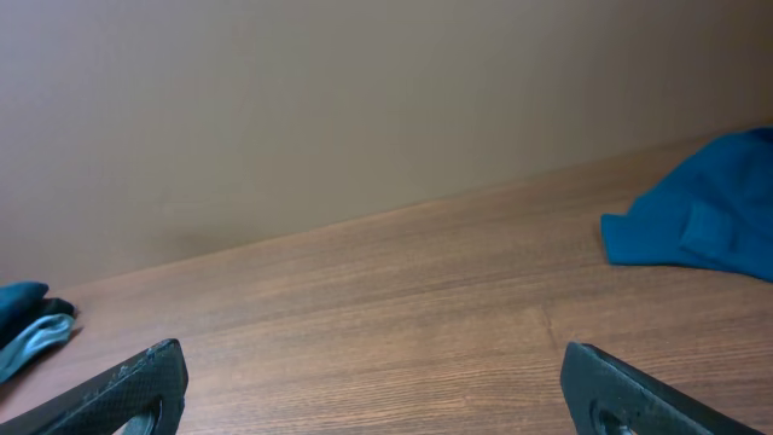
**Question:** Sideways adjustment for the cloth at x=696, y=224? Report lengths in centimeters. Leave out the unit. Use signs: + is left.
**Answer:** -29.4

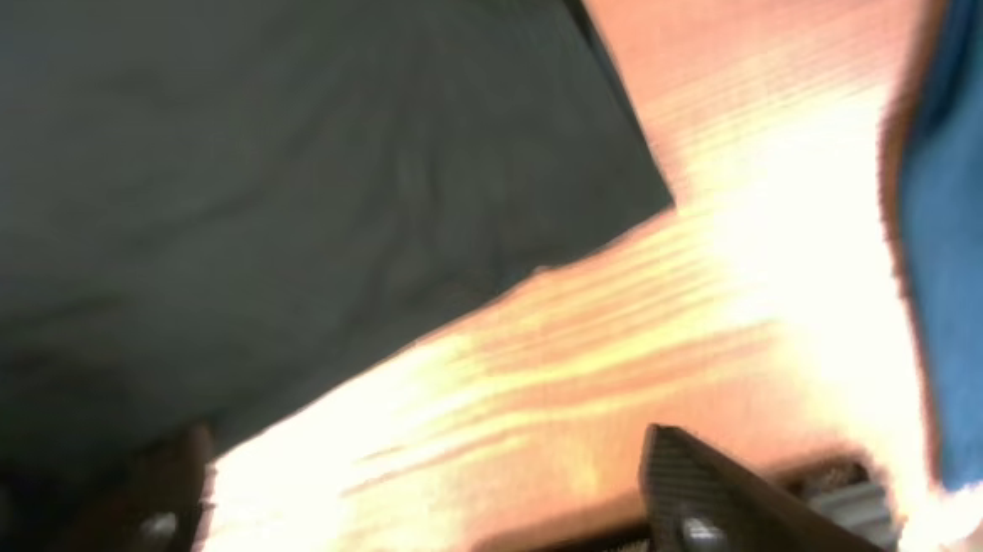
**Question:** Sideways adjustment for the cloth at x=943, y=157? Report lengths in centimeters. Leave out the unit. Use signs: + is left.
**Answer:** -21.9

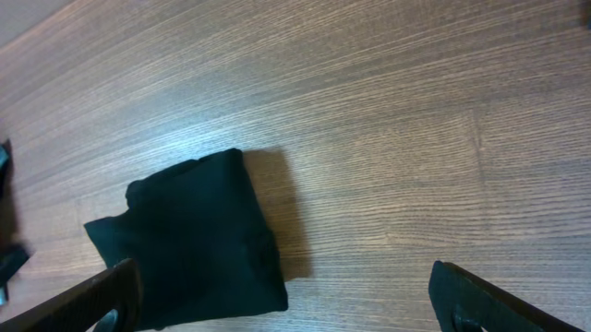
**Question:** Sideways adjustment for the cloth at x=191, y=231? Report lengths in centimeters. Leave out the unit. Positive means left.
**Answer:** 9.3

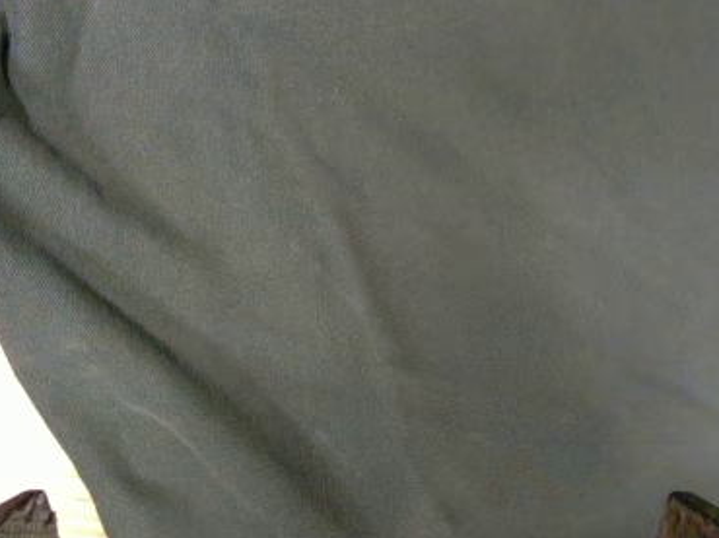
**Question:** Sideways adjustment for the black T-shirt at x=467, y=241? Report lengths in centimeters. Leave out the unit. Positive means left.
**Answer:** -4.0

